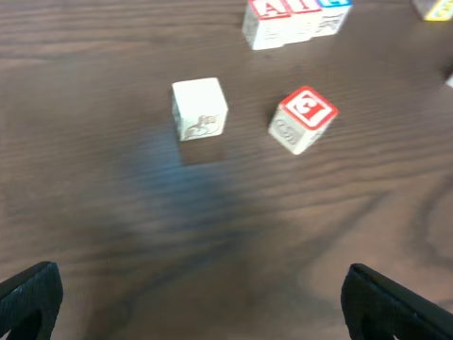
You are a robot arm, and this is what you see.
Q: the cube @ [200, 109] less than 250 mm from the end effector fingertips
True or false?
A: True
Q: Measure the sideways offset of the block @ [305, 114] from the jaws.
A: Right by 70 mm
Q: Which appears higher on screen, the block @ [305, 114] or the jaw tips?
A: The block @ [305, 114]
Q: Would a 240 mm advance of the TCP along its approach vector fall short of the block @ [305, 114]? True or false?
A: False
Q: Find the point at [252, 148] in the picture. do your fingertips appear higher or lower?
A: Lower
